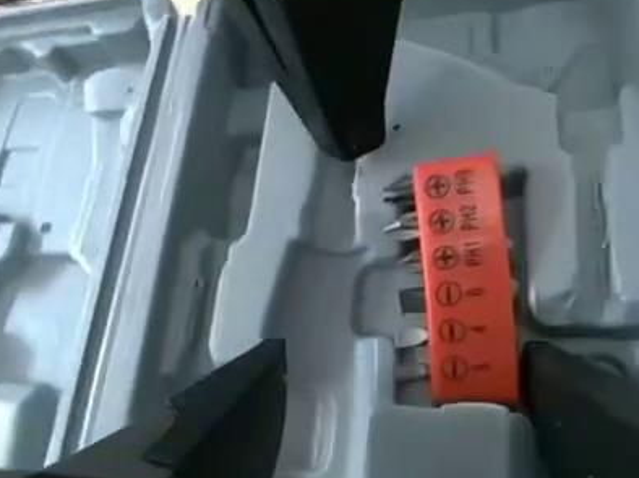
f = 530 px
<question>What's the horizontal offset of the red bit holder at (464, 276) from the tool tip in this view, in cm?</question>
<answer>right: 1.1 centimetres</answer>
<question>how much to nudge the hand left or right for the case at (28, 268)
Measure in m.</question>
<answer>left: 0.114 metres</answer>
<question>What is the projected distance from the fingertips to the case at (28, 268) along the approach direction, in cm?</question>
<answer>roughly 5.8 centimetres</answer>
